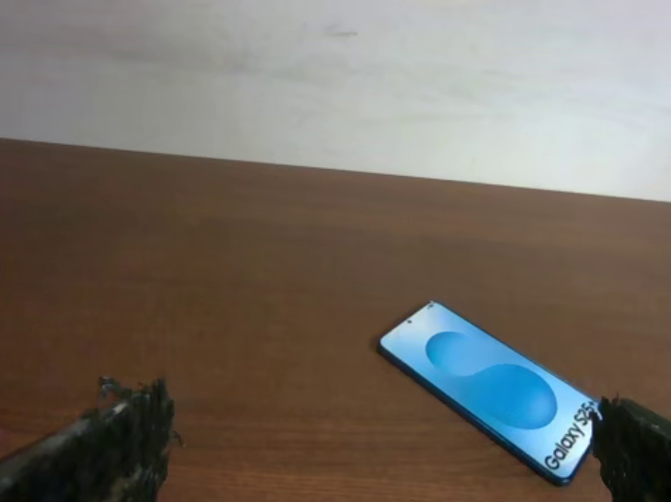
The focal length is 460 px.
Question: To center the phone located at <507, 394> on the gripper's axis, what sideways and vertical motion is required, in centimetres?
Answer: 8.0 centimetres to the right, then 15.6 centimetres down

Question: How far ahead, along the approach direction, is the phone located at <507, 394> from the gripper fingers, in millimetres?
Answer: approx. 175 millimetres

